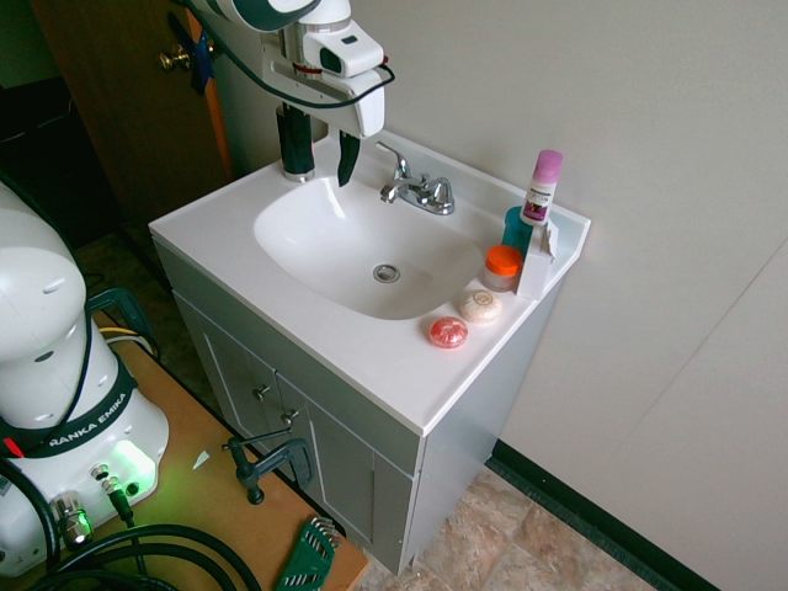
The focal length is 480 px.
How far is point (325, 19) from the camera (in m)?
0.536
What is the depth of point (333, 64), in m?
0.548
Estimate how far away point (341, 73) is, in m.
0.547
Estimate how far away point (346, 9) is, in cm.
54.9
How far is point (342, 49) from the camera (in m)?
0.539
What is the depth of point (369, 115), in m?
0.581
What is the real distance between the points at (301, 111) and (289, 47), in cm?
12.0
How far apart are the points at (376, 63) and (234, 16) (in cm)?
16.1
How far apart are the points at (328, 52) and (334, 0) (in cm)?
5.3
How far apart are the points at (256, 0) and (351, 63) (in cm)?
12.0
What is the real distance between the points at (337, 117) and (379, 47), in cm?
9.6
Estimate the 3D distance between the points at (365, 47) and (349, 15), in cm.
4.4
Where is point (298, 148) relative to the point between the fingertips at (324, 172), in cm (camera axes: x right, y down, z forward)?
-3.7, -3.4, -0.8
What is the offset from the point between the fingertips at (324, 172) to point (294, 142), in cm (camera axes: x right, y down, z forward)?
-4.2, -4.2, -1.0
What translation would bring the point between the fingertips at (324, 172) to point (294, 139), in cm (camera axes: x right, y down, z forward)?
-4.1, -4.5, -1.4
